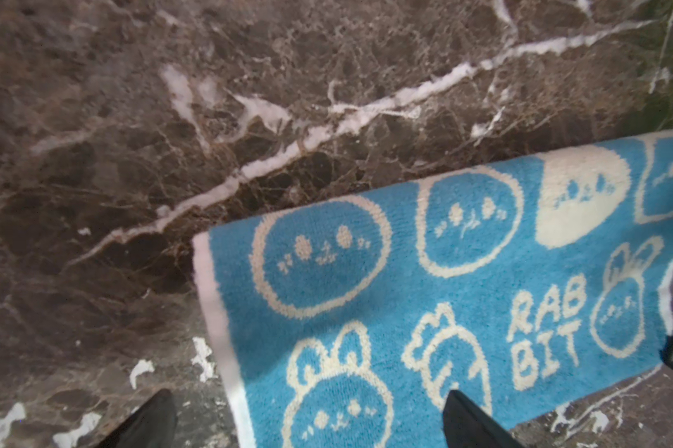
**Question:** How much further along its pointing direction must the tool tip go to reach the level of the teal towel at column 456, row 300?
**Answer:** about 4.0 cm

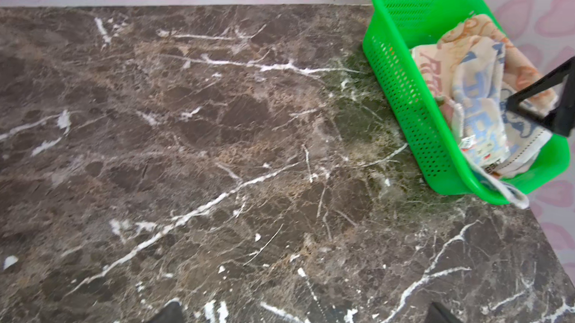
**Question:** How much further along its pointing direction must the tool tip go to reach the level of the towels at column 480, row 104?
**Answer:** about 30.0 cm

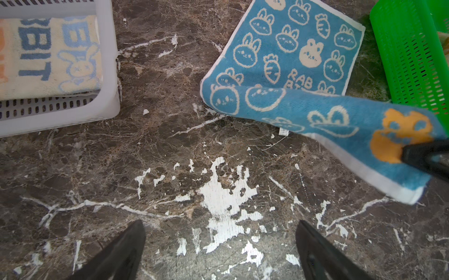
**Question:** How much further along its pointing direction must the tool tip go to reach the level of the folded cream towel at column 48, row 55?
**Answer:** about 20.8 cm

